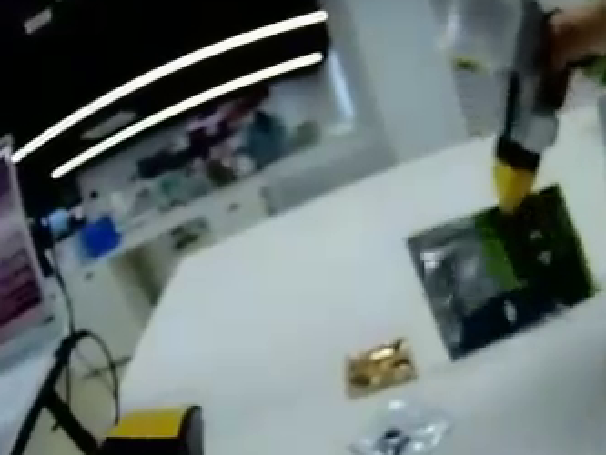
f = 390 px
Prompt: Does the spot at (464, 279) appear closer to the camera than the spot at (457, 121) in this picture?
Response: yes

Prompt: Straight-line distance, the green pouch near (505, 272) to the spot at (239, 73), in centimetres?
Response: 491

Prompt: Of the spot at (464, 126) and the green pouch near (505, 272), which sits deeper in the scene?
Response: spot at (464, 126)

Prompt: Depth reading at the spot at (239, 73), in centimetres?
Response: 466

